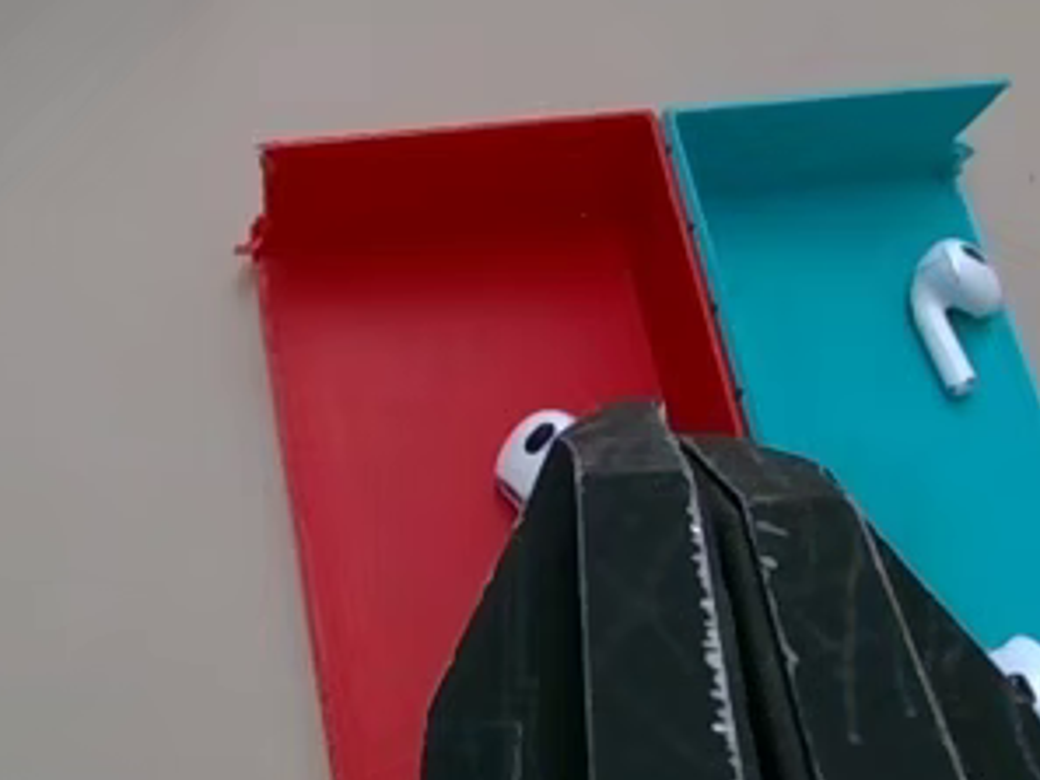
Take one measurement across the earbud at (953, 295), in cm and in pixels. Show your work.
Actual span: about 2.3 cm
Edge pixels: (931, 357), (971, 249)
Span in the image = sqrt((971 - 931)^2 + (357 - 249)^2) = 115 px
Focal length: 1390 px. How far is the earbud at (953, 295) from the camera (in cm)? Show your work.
Distance from the camera = focal length * actual span / span in the image = 1390 * 2.3 / 115 = 27.8 cm
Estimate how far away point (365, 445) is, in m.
0.246
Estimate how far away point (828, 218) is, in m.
0.284
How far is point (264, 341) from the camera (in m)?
0.254
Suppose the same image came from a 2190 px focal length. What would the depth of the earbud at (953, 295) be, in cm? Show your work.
Distance from the camera = focal length * actual span / span in the image = 2190 * 2.3 / 115 = 43.8 cm
